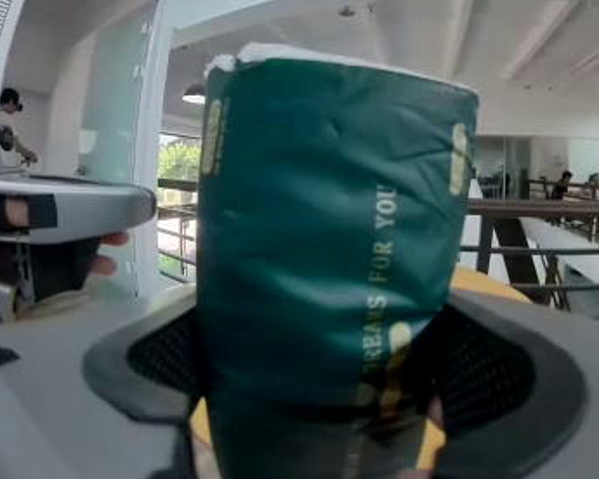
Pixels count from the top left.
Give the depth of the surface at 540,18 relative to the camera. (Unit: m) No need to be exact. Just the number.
1.74
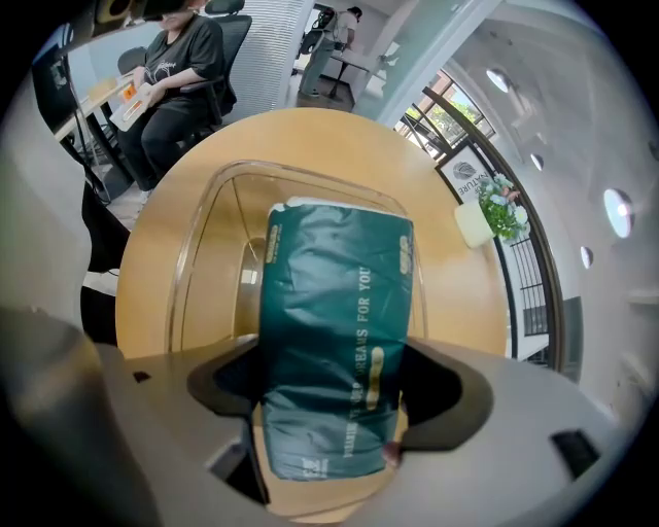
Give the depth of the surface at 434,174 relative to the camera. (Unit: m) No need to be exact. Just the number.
0.38
